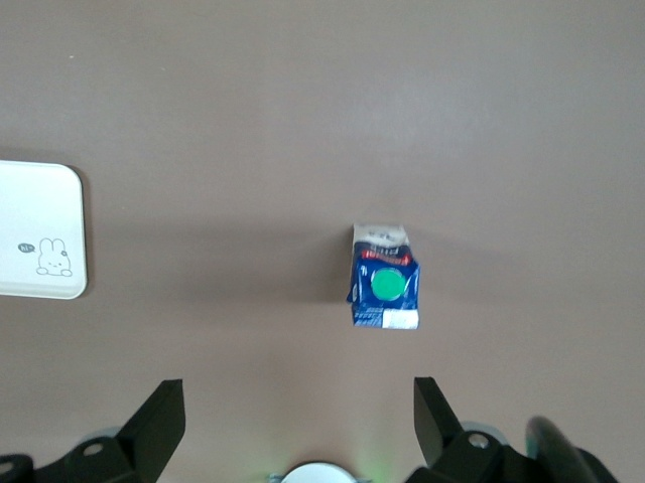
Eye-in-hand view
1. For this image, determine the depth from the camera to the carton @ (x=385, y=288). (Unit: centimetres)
roughly 41.6 cm
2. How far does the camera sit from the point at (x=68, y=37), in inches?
roughly 22.4 in
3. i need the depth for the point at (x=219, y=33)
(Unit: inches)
roughly 21.9 in
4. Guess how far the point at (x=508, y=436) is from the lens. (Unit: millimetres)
roughly 663 mm
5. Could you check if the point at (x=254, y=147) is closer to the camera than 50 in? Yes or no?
yes
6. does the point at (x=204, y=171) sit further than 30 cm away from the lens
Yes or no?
yes
